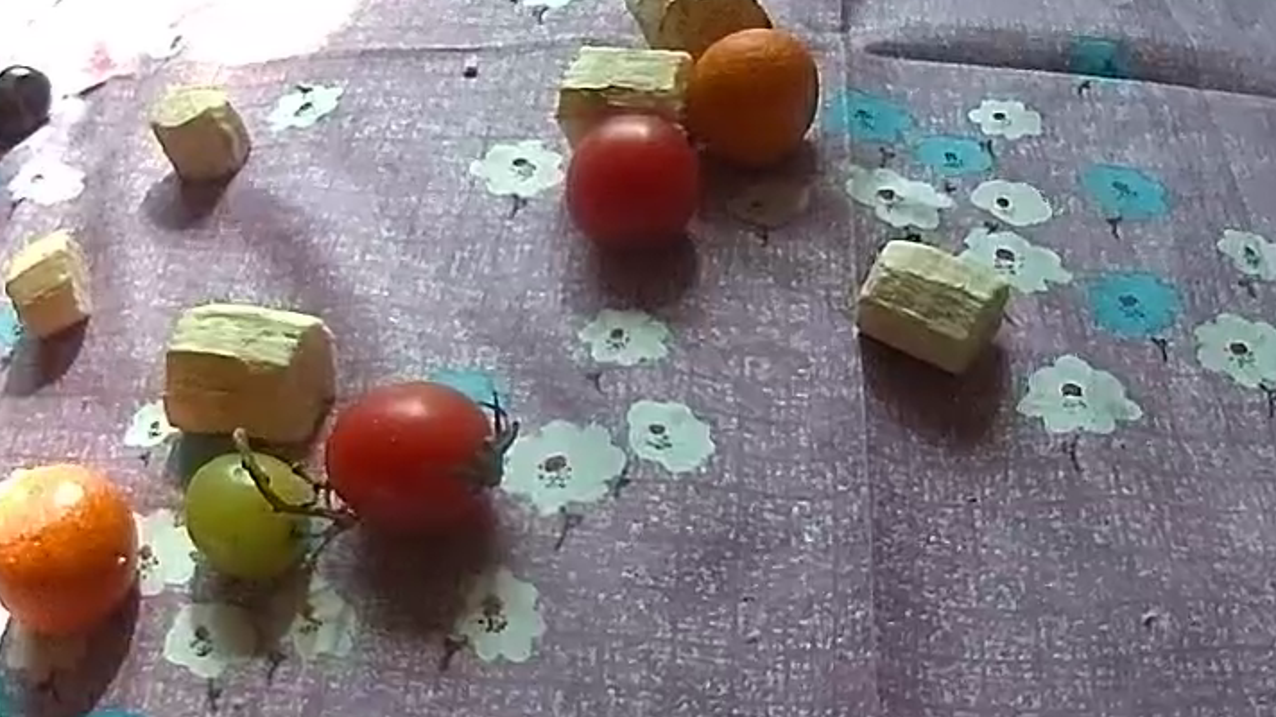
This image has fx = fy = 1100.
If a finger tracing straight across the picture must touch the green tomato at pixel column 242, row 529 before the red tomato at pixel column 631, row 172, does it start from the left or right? left
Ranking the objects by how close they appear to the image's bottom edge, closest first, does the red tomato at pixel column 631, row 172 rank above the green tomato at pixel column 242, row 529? no
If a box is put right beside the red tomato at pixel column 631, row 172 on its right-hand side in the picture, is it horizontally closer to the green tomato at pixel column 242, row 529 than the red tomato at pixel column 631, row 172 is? no
